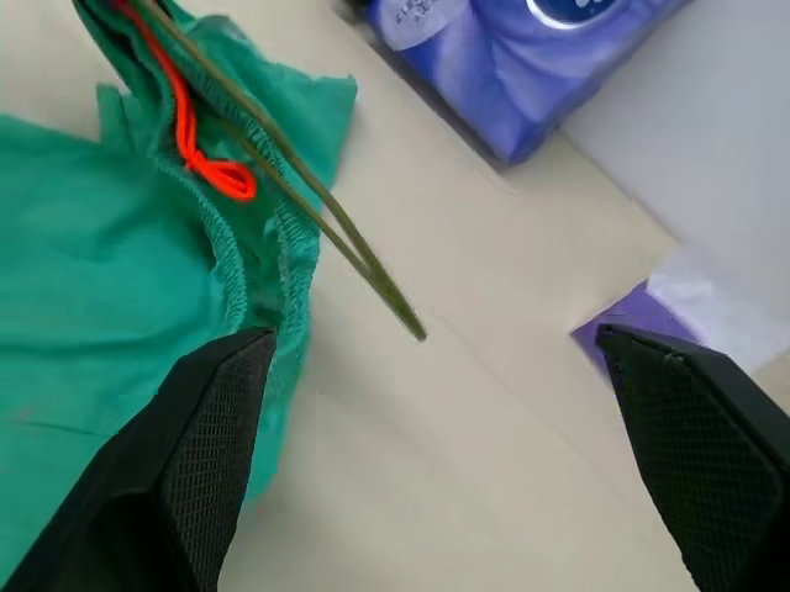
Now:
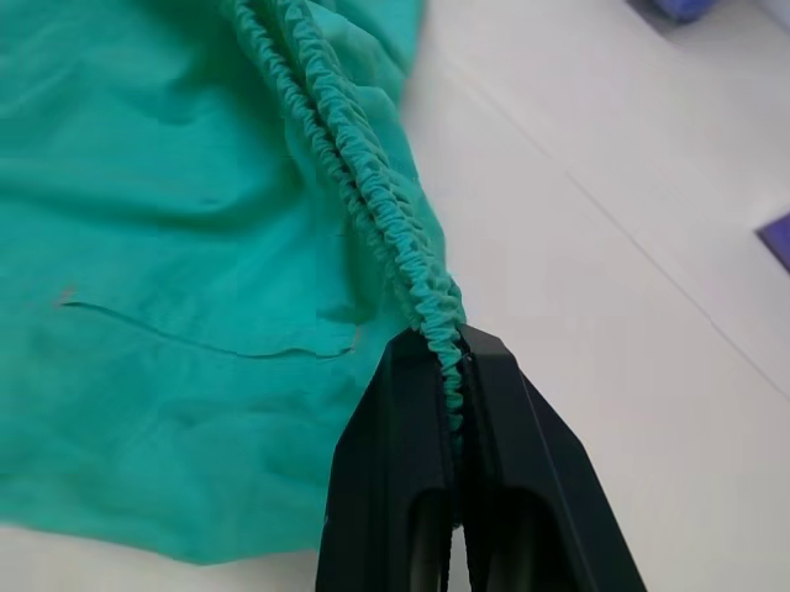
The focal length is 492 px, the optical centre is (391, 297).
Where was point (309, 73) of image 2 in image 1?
moved
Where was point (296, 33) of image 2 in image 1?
moved
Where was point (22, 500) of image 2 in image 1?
out of view
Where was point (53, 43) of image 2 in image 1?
[21, 265]
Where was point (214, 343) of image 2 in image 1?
hidden
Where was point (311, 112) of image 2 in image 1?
on the gripper
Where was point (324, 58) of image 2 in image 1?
moved
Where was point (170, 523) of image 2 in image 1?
out of view
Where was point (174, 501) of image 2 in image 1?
out of view
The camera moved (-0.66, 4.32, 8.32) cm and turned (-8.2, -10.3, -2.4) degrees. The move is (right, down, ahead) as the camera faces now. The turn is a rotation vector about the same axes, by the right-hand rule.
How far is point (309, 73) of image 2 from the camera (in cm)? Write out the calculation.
Match in image 1: it moved, so can't triangulate
Depth by eye ≈ 9.1 cm
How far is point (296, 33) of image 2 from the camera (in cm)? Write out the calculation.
Match in image 1: it moved, so can't triangulate
Depth by eye ≈ 9.3 cm
